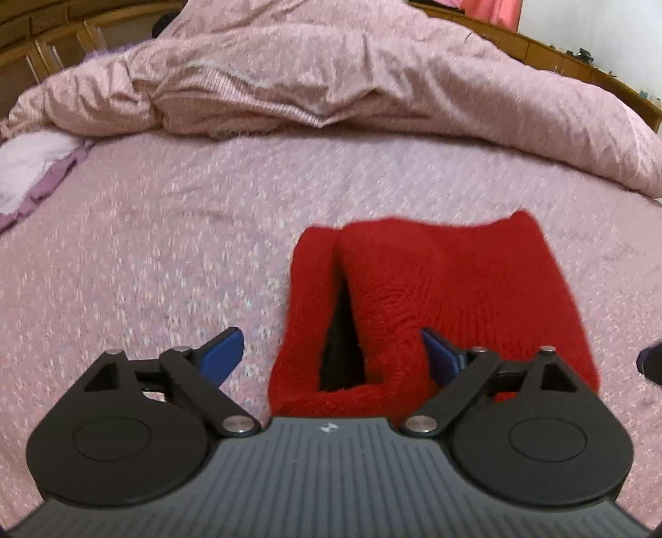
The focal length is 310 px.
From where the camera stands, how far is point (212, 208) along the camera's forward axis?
1.159ft

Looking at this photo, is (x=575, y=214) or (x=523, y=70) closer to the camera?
(x=575, y=214)

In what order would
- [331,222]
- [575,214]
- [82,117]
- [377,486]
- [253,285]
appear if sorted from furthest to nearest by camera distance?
[82,117] → [575,214] → [331,222] → [253,285] → [377,486]

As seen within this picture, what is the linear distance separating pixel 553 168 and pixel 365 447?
67.0cm

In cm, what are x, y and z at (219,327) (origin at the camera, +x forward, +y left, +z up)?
(24.3, 9.4, -5.6)

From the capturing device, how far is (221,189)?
38.4cm

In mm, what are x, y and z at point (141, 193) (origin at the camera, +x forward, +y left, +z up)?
(377, 271, 96)

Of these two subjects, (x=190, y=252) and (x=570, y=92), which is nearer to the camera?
(x=190, y=252)

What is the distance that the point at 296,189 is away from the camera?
1.282ft

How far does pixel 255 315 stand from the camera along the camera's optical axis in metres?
0.253

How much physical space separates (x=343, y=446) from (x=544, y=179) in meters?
0.597

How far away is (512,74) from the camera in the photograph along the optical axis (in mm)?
448

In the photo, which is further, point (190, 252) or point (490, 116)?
point (490, 116)

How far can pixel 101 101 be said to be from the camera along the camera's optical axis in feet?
1.427

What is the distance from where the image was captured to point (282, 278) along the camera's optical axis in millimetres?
285

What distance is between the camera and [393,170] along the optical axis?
0.432 meters

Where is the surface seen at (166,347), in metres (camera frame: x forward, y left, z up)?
(0.224, 0.137, -0.072)

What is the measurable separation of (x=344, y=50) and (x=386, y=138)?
191mm

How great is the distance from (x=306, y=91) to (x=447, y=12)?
6.473 feet

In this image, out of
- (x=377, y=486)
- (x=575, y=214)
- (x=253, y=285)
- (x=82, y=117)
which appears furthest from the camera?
(x=82, y=117)

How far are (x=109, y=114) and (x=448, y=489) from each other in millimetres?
714

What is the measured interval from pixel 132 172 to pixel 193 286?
11.66 inches

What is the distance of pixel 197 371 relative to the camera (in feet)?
0.261
